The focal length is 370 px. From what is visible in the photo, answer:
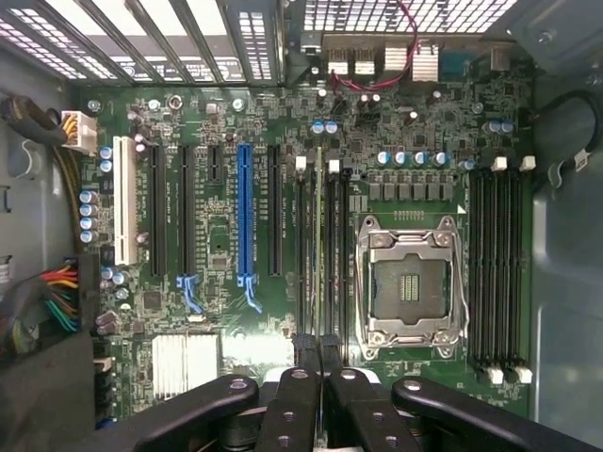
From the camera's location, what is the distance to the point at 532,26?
0.202 meters

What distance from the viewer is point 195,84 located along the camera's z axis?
0.842 feet

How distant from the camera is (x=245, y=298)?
265 mm

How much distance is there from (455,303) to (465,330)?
20 mm

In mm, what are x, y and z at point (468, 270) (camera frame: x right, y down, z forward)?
(123, 29, 269)

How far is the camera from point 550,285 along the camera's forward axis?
258 mm

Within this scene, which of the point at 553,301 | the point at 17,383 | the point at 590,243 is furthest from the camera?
the point at 553,301

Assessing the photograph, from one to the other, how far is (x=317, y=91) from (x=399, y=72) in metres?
0.057

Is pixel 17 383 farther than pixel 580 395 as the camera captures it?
No

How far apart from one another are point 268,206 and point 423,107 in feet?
0.433

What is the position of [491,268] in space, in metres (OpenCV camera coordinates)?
(0.137, 0.028, 0.265)

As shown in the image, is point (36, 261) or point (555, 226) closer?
point (36, 261)

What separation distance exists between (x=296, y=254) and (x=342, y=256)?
0.108 ft

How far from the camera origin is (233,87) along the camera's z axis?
26.2 cm

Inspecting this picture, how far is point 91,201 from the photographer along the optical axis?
256 millimetres

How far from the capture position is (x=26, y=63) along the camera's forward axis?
0.216 m

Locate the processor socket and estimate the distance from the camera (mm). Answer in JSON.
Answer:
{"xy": [412, 282], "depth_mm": 266}

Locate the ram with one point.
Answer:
(318,244)

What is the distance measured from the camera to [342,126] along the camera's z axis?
264mm
